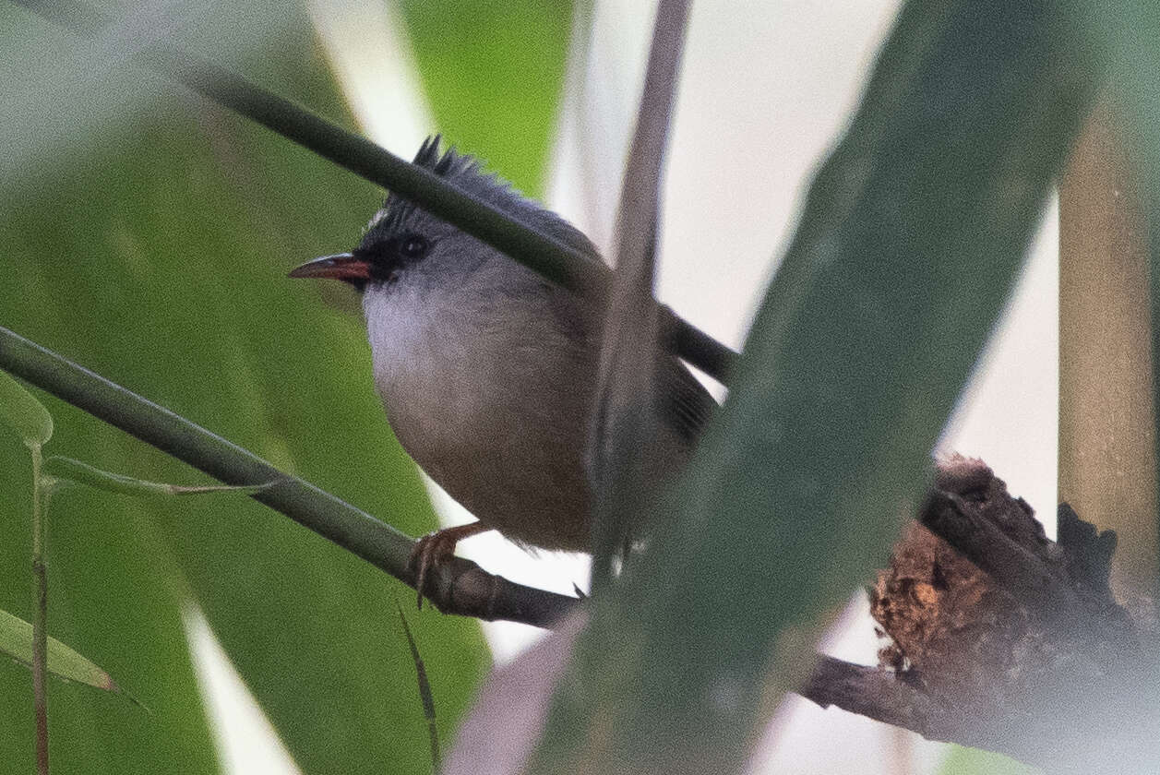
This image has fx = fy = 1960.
Query: How far is the bird near (496, 364) from me, looking through this camera in centimetres? A rough figure will do. Don't use digits.
Result: Twenty-nine centimetres.
Query: Is the bird near (496, 364) more than 1.9 centimetres in width? (Y/N)
Result: Y.
